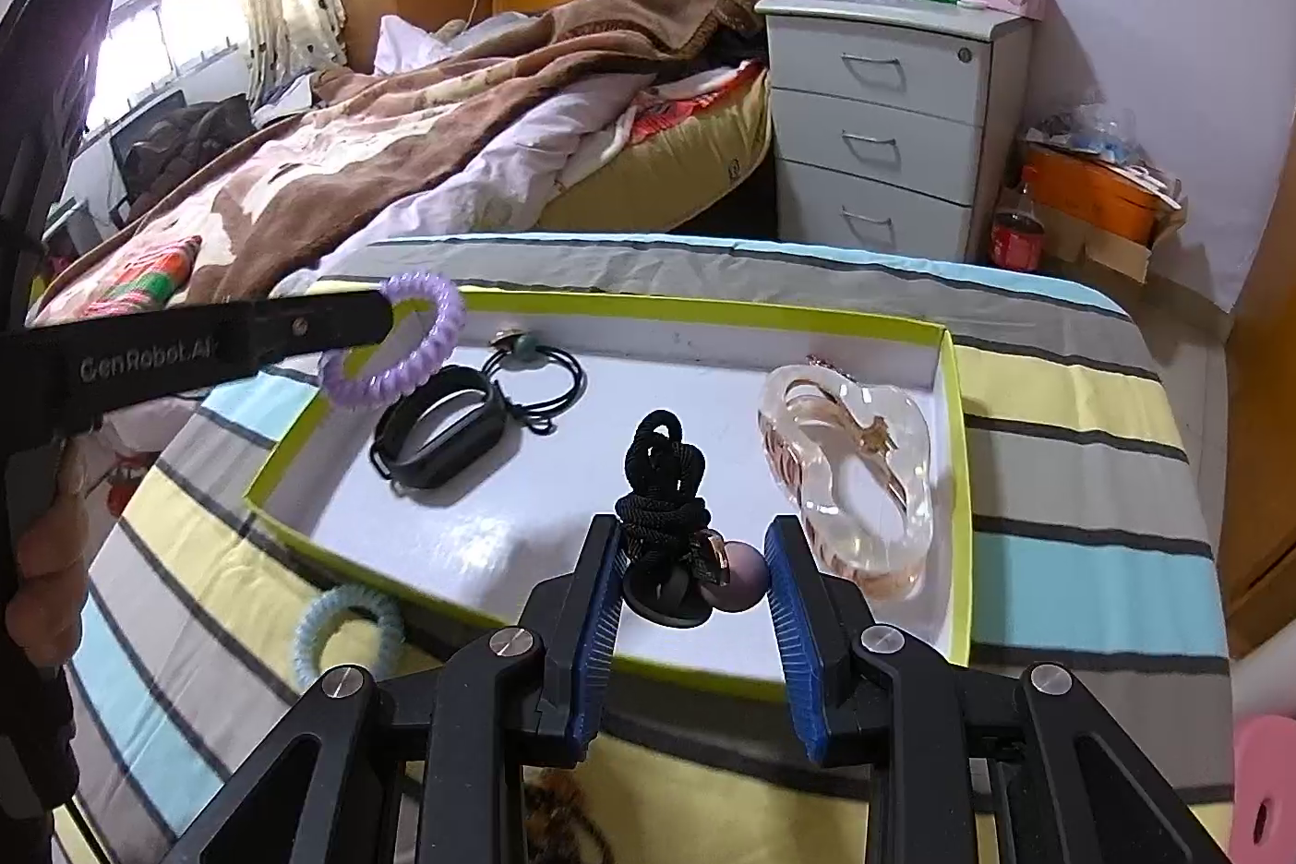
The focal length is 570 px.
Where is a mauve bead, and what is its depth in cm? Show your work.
Location: (748, 585)
Opposite edges: (719, 609), (757, 549)
Span in pixels = √((757 − 719)² + (609 − 549)²) = 71 px
Physical span ≈ 1.4 cm
Distance = focal length × physical span / span in pixels = 570 × 1.4 / 71 = 11.2 cm
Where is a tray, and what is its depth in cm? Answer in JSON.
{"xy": [465, 547], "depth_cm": 20.2}
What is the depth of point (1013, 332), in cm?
25.7
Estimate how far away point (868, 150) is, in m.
0.862
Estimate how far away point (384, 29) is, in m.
1.504
